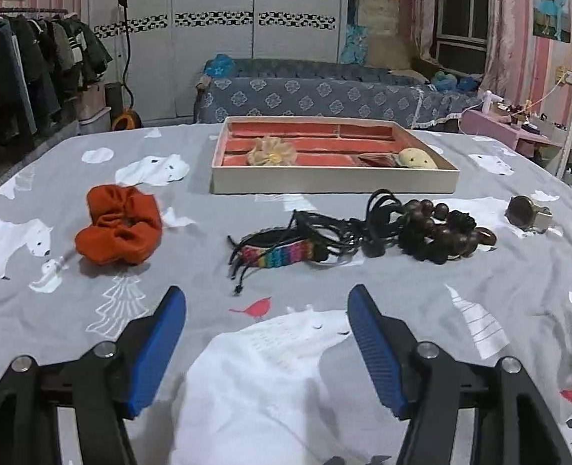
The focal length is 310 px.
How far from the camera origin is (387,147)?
0.524 metres

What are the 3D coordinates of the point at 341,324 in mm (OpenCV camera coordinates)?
(39, 65, 206)

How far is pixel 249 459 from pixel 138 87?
374.0 centimetres

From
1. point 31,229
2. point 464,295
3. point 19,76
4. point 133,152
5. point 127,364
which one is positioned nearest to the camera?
point 127,364

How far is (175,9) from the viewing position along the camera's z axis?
2.562 metres

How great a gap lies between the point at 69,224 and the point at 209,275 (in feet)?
0.601

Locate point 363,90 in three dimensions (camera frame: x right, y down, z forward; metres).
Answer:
(0.451, -0.786, 1.563)

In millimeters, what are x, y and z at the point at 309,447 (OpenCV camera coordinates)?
(15, 114, 134)

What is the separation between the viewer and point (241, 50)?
3000mm

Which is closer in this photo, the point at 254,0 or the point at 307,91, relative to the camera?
the point at 307,91

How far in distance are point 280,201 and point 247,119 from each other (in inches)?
10.31

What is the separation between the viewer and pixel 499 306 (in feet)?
0.697

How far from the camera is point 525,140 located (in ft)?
4.823

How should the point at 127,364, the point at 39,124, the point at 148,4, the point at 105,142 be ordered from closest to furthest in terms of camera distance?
the point at 127,364
the point at 105,142
the point at 39,124
the point at 148,4

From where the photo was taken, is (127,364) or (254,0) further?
(254,0)

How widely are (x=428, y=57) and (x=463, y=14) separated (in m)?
0.728

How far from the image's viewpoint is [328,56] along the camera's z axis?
3213 millimetres

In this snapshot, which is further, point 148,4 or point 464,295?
point 148,4

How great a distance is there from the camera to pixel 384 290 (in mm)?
235

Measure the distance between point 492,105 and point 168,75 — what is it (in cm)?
322.0

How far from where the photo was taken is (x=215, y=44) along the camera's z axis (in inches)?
114.24

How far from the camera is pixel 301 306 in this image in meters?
0.220

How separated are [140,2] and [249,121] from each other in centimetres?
333.9
